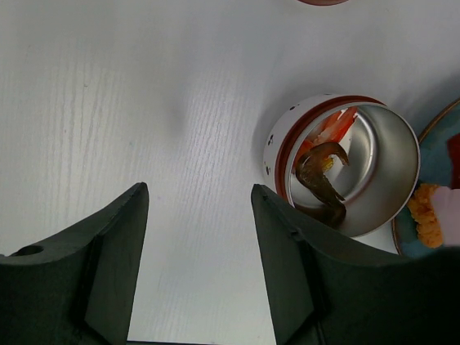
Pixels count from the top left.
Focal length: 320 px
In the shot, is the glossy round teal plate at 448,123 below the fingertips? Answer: No
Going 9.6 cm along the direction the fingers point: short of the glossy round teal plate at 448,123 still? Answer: Yes
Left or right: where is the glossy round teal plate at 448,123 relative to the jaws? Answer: Right
